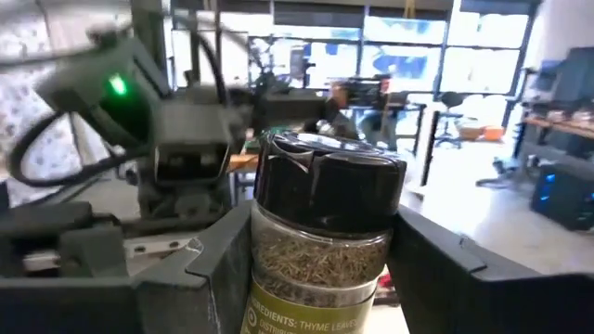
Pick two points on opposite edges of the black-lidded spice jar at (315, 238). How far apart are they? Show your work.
Actual size ≈ 4.0 cm
Endpoints: (250, 230), (388, 248)
Size in the image = √((388 - 250)² + (248 - 230)²) = 139 px
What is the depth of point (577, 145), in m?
3.413
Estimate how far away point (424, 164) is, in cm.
388.9
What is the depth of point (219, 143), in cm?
18.9
